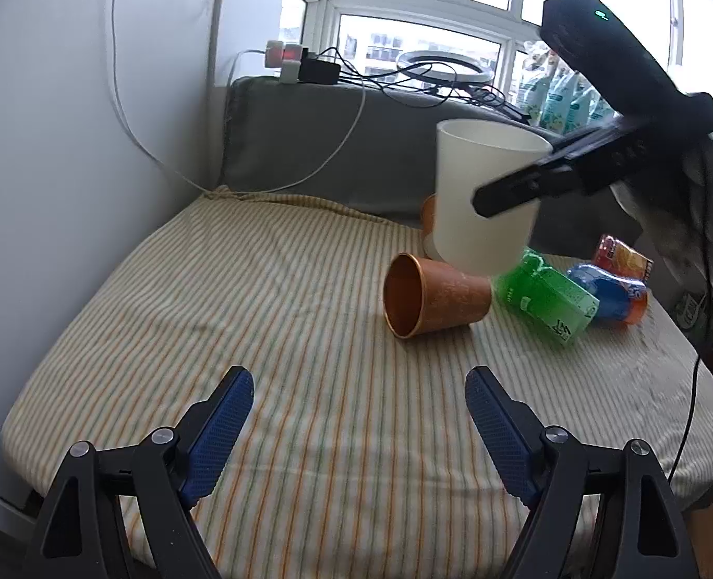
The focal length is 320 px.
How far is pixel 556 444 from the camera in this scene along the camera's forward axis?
0.06 meters

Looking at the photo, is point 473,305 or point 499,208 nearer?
point 499,208

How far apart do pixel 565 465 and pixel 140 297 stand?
0.35 m

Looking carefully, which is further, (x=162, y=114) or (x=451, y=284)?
(x=162, y=114)

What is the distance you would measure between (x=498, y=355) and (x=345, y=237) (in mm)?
247

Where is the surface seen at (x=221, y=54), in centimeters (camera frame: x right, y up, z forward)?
(-24.6, 42.4, 42.8)

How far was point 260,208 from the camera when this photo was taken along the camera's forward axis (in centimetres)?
45.7

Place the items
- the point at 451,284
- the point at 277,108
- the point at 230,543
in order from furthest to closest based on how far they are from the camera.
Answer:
the point at 277,108, the point at 451,284, the point at 230,543

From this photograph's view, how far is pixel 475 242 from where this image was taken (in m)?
0.19

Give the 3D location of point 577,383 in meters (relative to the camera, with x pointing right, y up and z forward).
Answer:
(0.215, -0.093, 0.250)

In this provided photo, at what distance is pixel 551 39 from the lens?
12.3 centimetres

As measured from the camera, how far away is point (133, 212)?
361 mm

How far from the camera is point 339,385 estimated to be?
0.23 meters

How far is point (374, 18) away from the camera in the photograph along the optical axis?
0.92 metres

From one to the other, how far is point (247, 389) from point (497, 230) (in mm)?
160

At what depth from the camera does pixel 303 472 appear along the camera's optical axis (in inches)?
6.80

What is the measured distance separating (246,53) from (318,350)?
60.3 cm

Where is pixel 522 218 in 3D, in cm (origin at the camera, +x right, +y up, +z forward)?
(10.0, 4.3, 17.3)

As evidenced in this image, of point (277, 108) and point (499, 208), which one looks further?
point (277, 108)

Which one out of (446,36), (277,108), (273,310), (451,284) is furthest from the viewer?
(446,36)

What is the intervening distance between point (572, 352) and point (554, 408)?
3.74 inches

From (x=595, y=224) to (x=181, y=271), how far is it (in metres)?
0.68

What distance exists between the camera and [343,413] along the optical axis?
8.48 inches
